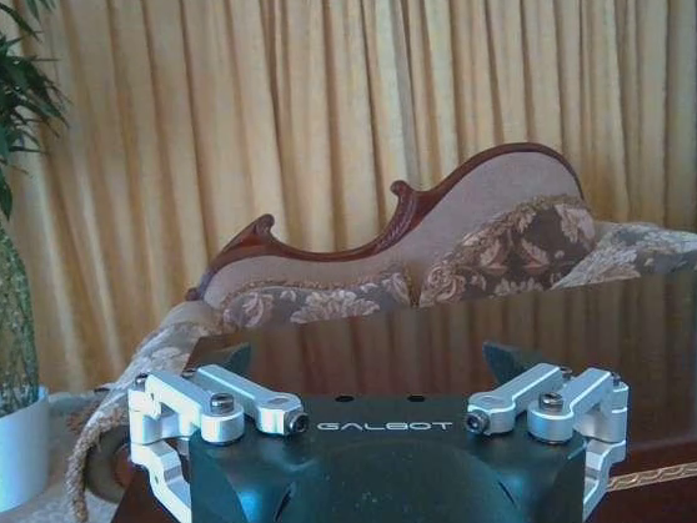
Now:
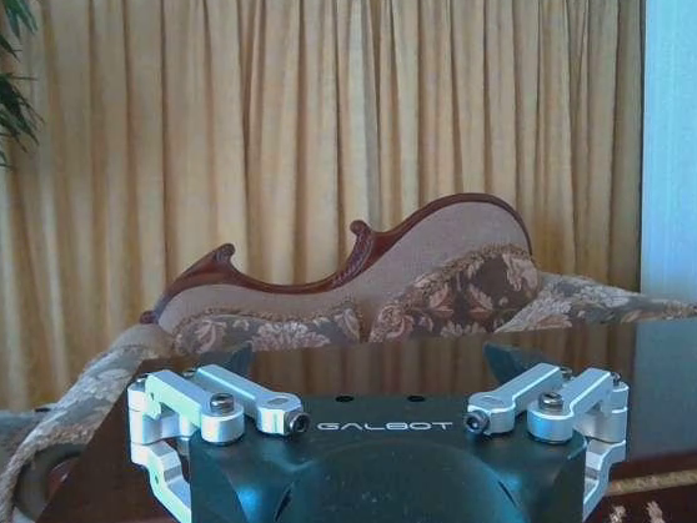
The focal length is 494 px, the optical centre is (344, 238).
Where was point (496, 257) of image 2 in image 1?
[549, 209]
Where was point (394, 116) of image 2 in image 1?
[426, 68]
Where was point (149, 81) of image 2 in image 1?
[171, 53]
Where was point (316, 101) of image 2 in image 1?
[344, 59]
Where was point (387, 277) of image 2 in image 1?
[433, 237]
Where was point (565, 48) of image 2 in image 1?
out of view
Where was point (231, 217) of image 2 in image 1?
[267, 187]
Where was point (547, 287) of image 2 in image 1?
[606, 237]
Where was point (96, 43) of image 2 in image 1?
[115, 18]
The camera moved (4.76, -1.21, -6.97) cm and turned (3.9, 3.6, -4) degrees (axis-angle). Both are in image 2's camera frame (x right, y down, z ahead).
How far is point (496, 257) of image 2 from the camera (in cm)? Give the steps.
Match in image 1: (549, 209)
Lens distortion: small
With the camera's turn undone = (549, 209) rotated by (-3.9, -3.6, 4) degrees = (514, 256)
Disparity in x = 514 - 496 = 18 px
Pixels from centre = 514 - 344 = 170 px
Depth = (focal length × move right - pixels from centre × move ahead) / disparity = (494 × 4.76 - 170 × (-6.97)) / 18 = (2351.44 - (-1184.9)) / 18 = 3536.34 / 18 = 196.5 cm
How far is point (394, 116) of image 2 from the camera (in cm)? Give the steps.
Match in image 1: (426, 68)
Lens distortion: small
With the camera's turn undone = (426, 68) rotated by (-3.9, -3.6, 4) degrees = (403, 111)
Disparity in x = 403 - 394 = 9 px, too small to triangulate
Depth by eye ≈ 266.1 cm
